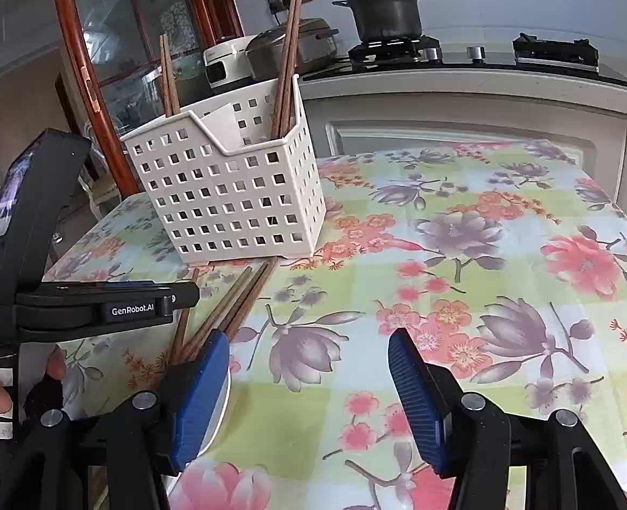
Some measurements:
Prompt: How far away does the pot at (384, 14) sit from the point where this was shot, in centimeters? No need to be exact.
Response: Maybe 69 cm.

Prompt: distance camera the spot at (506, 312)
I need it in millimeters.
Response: Estimated at 190 mm.

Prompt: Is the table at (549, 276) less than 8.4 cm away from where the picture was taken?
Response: no

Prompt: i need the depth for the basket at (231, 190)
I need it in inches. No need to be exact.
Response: About 10 in from the camera.

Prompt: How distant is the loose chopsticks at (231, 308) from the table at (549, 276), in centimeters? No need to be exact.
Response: Approximately 25 cm.

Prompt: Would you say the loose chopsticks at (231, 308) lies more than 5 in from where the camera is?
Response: yes

